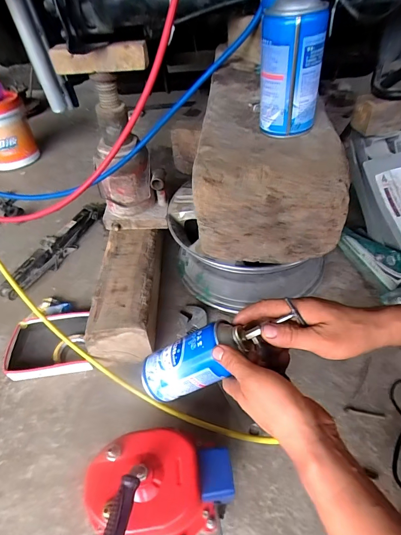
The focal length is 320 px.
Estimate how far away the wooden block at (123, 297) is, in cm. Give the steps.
Opposite edges: (127, 230), (116, 364)
Actual size ≈ 36.0 cm
Size in pixels = √((127 - 116)² + (364 - 230)²) = 134 px
Depth = focal length × actual size / size in pixels = 320 × 36.0 / 134 = 86.0 cm
